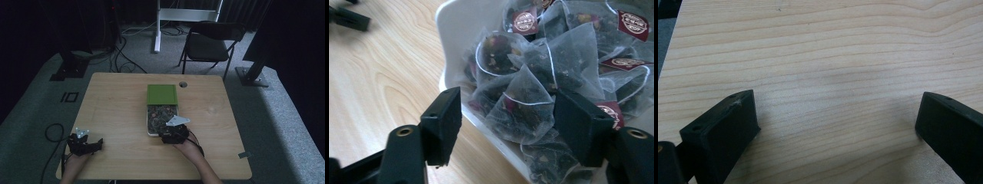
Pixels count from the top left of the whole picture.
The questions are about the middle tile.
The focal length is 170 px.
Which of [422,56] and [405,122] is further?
[422,56]

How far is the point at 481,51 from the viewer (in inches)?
4.77

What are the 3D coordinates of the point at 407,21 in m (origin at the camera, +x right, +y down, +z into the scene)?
(-0.143, -0.121, 0.282)

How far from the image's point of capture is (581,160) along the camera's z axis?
68mm

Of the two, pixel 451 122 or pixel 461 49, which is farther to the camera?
pixel 461 49

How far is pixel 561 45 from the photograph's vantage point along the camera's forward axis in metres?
0.101

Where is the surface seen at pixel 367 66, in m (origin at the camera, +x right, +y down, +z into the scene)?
(-0.170, -0.035, 0.227)

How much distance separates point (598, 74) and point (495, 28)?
3.65 inches

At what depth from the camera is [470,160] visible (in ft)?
0.532

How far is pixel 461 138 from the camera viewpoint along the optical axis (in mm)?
174

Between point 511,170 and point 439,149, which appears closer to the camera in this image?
point 439,149

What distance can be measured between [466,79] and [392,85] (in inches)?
4.52

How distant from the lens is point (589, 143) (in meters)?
0.064

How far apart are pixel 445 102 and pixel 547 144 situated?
0.064 meters

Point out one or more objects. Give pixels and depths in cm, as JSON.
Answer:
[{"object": "tray", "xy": [456, 22], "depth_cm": 12.1}, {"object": "tea bag", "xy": [521, 111], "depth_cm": 10.5}]

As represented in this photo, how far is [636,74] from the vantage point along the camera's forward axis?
0.089 metres

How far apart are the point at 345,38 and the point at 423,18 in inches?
4.78

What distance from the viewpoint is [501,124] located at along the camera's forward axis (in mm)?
114
